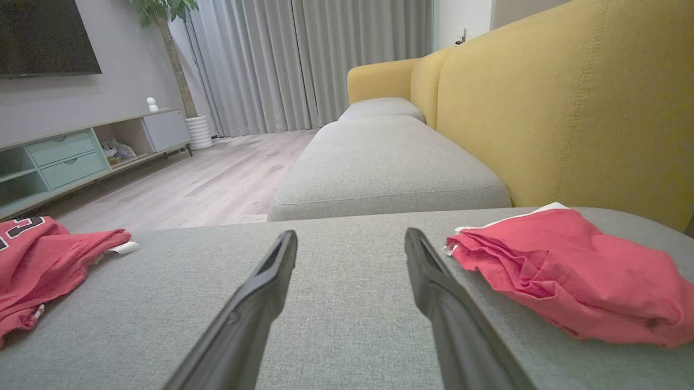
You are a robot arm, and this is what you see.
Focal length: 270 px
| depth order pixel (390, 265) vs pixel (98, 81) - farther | Pixel (98, 81). |
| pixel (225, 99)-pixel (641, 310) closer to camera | Pixel (641, 310). |
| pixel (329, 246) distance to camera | 0.33 meters. |
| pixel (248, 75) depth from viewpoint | 3.39 meters. |
